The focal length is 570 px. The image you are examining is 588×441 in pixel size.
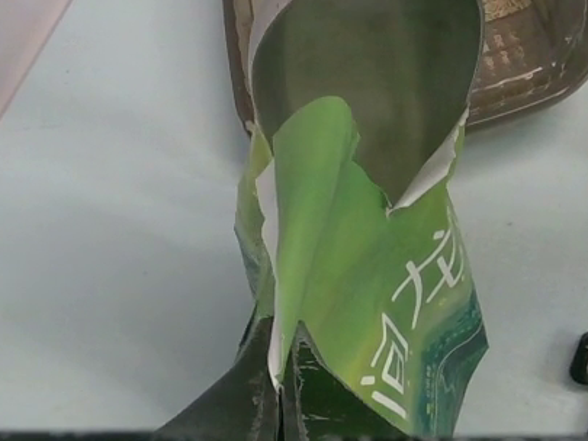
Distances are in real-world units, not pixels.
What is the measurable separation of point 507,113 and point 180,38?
1.062 feet

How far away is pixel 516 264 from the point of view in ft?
1.304

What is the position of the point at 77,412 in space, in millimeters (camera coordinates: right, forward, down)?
(-170, 431, 151)

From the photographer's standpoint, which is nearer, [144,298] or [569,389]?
[569,389]

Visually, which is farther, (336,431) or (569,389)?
(569,389)

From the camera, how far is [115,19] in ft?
1.934

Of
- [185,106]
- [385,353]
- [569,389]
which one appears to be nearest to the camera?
[385,353]

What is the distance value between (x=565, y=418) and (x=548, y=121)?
21.7cm

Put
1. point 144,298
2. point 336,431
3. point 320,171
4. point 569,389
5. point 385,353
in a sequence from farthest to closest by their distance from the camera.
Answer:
point 144,298 > point 569,389 > point 385,353 > point 320,171 > point 336,431

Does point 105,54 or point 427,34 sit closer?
point 427,34

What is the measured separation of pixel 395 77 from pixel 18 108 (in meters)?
0.487

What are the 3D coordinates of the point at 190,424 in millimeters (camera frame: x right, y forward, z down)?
(-15, 82, 30)

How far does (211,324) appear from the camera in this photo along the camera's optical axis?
43.5 cm

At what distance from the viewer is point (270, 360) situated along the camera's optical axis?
11.4 centimetres

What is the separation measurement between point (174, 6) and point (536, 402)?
482 mm

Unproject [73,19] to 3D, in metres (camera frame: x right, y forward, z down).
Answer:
(-0.232, 0.604, -0.211)

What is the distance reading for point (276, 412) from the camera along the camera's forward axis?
0.290 ft

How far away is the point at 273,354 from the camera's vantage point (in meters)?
0.118

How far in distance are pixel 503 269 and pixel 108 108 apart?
0.383 m

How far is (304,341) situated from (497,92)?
0.996ft

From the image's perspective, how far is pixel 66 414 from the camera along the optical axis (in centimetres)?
43.3

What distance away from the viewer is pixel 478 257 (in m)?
0.405

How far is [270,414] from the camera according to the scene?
8.7cm
